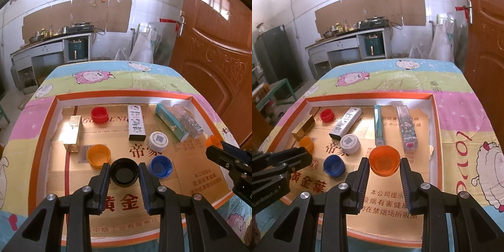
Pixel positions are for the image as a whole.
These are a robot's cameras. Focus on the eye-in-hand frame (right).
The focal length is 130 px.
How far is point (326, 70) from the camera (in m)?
1.757
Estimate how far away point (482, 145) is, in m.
0.170
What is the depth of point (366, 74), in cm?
40.2
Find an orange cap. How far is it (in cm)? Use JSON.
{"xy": [384, 161], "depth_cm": 12.3}
